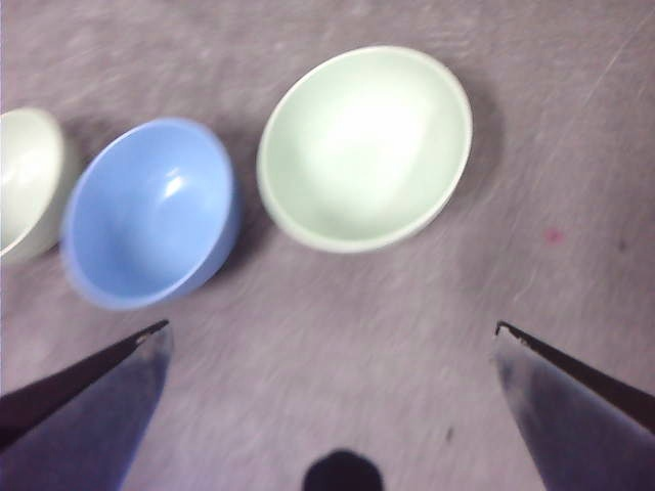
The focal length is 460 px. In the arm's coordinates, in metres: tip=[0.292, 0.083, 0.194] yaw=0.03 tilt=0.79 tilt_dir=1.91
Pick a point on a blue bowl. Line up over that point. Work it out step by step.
Blue bowl: at (154, 219)
Going straight down, the gripper lands at: (421, 395)
Offset right in the picture ~ -0.208 m
Offset up in the picture ~ 0.139 m
Picture right, in the arm's axes = (cos(yaw), sin(yaw)) = (cos(0.03), sin(0.03)) = (1.000, 0.030)
Picture up, in the arm's axes = (-sin(yaw), cos(yaw)) = (-0.030, 1.000)
Move = offset right * picture right + offset up * picture up = -0.208 * (1.000, 0.030) + 0.139 * (-0.030, 1.000) = (-0.212, 0.133) m
New position = tip + move = (0.292, 0.083) + (-0.212, 0.133) = (0.080, 0.216) m
Length of the move = sqrt((-0.212)**2 + 0.133**2) = 0.250 m
Lined up to begin with (within 0.02 m)? 0.250 >= 0.02, so no
